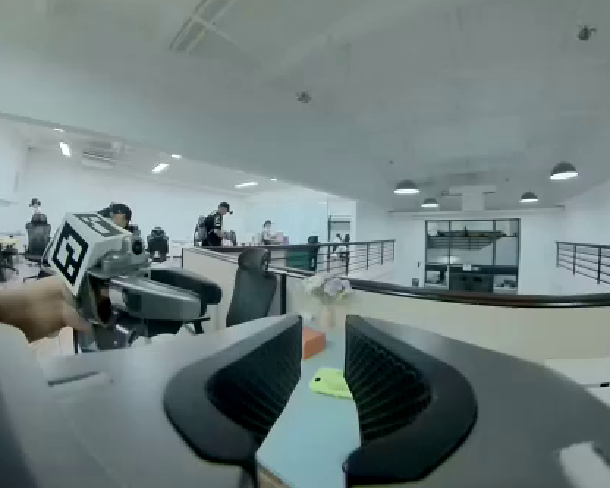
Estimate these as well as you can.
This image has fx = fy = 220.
The depth of point x=351, y=110 is 343 centimetres.
Of point x=169, y=60 and the green fan at x=327, y=384, the more remote from the camera is point x=169, y=60.
The z-distance from the camera to point x=405, y=126 is 370 centimetres.
